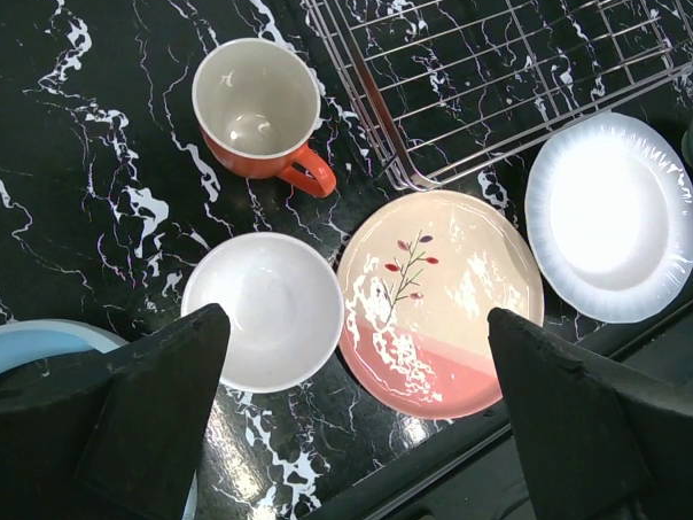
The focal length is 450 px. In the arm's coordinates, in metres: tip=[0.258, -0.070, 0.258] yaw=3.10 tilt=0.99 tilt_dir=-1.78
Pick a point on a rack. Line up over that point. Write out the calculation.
Rack: at (464, 68)
Where the gripper would land: (290, 304)
Error right in the picture ≈ 0.168 m
Error up in the picture ≈ 0.239 m
Picture right, in the arm's axes = (cos(yaw), sin(yaw)) = (cos(3.10), sin(3.10)) = (-0.999, 0.042)
Picture up, in the arm's axes = (-sin(yaw), cos(yaw)) = (-0.042, -0.999)
Move = error right * picture right + error up * picture up = 0.168 * (-0.999, 0.042) + 0.239 * (-0.042, -0.999) = (-0.178, -0.232) m
New position = tip + move = (0.258, -0.070) + (-0.178, -0.232) = (0.080, -0.302) m
Distance to move = sqrt((-0.178)^2 + (-0.232)^2) = 0.292 m
Already lined up (within 0.02 m)? 0.292 >= 0.02, so no
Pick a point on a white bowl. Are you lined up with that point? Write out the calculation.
White bowl: at (275, 288)
Where the gripper would land: (290, 304)
Error right in the picture ≈ -0.013 m
Error up in the picture ≈ 0.012 m
Picture right, in the arm's axes = (cos(yaw), sin(yaw)) = (cos(3.10), sin(3.10)) = (-0.999, 0.042)
Picture up, in the arm's axes = (-sin(yaw), cos(yaw)) = (-0.042, -0.999)
Move = error right * picture right + error up * picture up = -0.013 * (-0.999, 0.042) + 0.012 * (-0.042, -0.999) = (0.012, -0.013) m
New position = tip + move = (0.258, -0.070) + (0.012, -0.013) = (0.270, -0.083) m
Distance to move = sqrt(0.012^2 + (-0.013)^2) = 0.018 m
Lined up (within 0.02 m)? 0.018 < 0.02, so yes
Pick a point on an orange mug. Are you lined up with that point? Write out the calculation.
Orange mug: at (255, 91)
Where the gripper would land: (290, 304)
Error right in the picture ≈ -0.036 m
Error up in the picture ≈ 0.164 m
Picture right, in the arm's axes = (cos(yaw), sin(yaw)) = (cos(3.10), sin(3.10)) = (-0.999, 0.042)
Picture up, in the arm's axes = (-sin(yaw), cos(yaw)) = (-0.042, -0.999)
Move = error right * picture right + error up * picture up = -0.036 * (-0.999, 0.042) + 0.164 * (-0.042, -0.999) = (0.029, -0.165) m
New position = tip + move = (0.258, -0.070) + (0.029, -0.165) = (0.287, -0.235) m
Distance to move = sqrt(0.029^2 + (-0.165)^2) = 0.168 m
Lined up (within 0.02 m)? 0.168 >= 0.02, so no
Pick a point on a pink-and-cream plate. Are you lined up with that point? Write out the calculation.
Pink-and-cream plate: at (436, 260)
Where the gripper would land: (290, 304)
Error right in the picture ≈ 0.135 m
Error up in the picture ≈ 0.043 m
Picture right, in the arm's axes = (cos(yaw), sin(yaw)) = (cos(3.10), sin(3.10)) = (-0.999, 0.042)
Picture up, in the arm's axes = (-sin(yaw), cos(yaw)) = (-0.042, -0.999)
Move = error right * picture right + error up * picture up = 0.135 * (-0.999, 0.042) + 0.043 * (-0.042, -0.999) = (-0.137, -0.037) m
New position = tip + move = (0.258, -0.070) + (-0.137, -0.037) = (0.121, -0.107) m
Distance to move = sqrt((-0.137)^2 + (-0.037)^2) = 0.142 m
Lined up (within 0.02 m)? 0.142 >= 0.02, so no
